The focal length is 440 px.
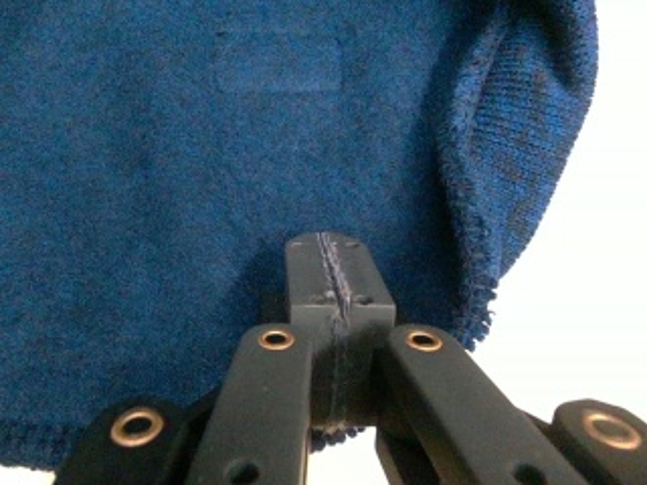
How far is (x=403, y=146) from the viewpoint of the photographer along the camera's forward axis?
12.3 centimetres

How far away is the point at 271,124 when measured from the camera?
4.61 inches

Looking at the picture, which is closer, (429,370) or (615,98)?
(429,370)

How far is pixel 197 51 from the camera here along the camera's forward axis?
114 mm

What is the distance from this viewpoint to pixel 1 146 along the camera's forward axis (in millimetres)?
95

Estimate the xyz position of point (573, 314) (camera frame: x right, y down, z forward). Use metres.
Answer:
(0.073, 0.021, 0.136)

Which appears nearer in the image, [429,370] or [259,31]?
[429,370]

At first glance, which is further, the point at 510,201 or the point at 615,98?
the point at 615,98

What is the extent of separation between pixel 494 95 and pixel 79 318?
0.383ft

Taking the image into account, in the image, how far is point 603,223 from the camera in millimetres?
142

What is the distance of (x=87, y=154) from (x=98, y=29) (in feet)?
0.105

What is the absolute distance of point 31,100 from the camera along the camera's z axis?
0.098 metres

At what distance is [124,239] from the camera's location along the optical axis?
99 millimetres

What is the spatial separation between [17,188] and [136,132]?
1.19 inches

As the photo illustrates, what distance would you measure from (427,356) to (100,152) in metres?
0.087

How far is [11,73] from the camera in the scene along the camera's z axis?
97 mm

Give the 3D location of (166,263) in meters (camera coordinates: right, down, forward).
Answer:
(-0.037, 0.005, 0.100)
